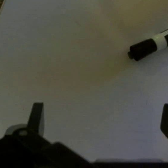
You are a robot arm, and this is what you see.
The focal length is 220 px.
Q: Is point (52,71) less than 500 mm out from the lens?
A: yes
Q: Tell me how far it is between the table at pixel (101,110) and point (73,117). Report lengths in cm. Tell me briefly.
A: Measured in 3D, the distance from the table at pixel (101,110) to point (73,117) is 3.3 cm.
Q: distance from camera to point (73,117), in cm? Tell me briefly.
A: Along the camera's viewing axis, point (73,117) is 25.5 cm out.
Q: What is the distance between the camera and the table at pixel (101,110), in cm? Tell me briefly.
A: From where the picture was taken, the table at pixel (101,110) is about 25.6 cm away.
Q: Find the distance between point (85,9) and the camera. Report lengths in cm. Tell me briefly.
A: Looking through the camera, point (85,9) is about 24.9 cm away.
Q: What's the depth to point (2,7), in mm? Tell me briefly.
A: Looking through the camera, point (2,7) is about 246 mm away.
